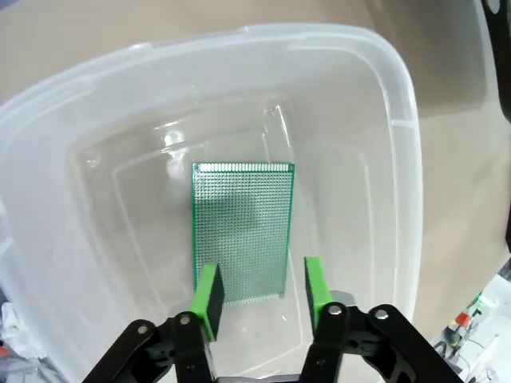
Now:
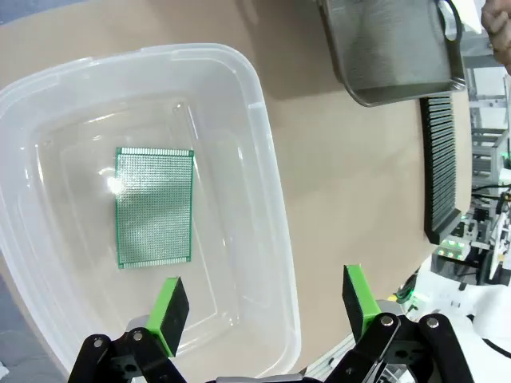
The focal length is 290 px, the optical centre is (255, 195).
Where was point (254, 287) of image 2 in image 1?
hidden
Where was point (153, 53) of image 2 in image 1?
[265, 36]
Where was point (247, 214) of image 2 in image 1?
[362, 251]
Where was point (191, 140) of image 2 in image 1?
[291, 150]
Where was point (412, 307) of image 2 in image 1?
[476, 312]
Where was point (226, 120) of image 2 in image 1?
[348, 131]
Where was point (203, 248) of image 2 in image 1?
[297, 280]
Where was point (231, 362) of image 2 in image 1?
out of view
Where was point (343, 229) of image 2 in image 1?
[439, 244]
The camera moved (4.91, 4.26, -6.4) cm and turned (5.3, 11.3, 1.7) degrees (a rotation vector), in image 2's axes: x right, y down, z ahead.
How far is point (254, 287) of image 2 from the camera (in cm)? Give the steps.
Same point in image 1: hidden, so can't triangulate
Depth by eye: about 32.0 cm
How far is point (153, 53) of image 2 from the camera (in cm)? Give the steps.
Same point in image 1: (265, 36)
Lens distortion: too large to triangulate
Depth by eye: about 16.6 cm
